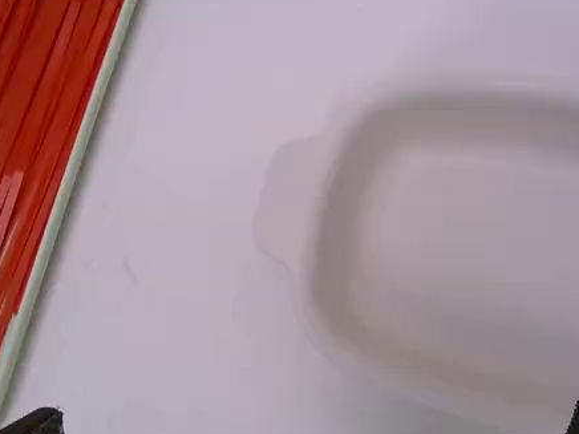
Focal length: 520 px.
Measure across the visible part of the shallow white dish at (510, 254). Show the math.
True size ~ 14.8 cm
Edges: (497, 88), (497, 425)
Size in the image = 425 - 88 = 337 px
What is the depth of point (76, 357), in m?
0.287
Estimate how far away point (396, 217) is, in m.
0.268
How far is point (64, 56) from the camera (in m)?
0.322
